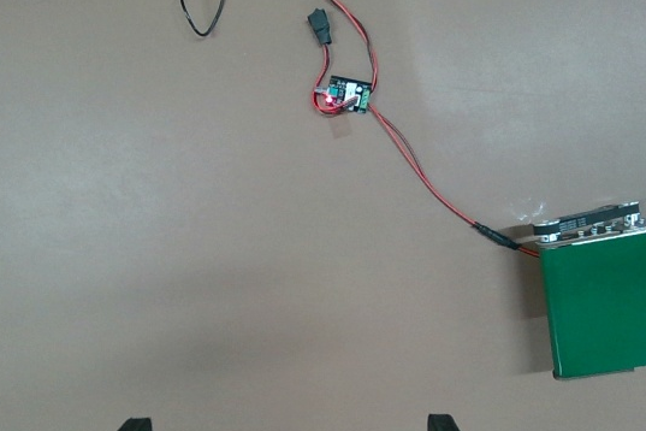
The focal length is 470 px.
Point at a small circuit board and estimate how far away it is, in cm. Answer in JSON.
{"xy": [341, 89], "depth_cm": 54.2}
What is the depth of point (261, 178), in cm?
57.7
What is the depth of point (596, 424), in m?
0.592
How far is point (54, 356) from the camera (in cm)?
63.8
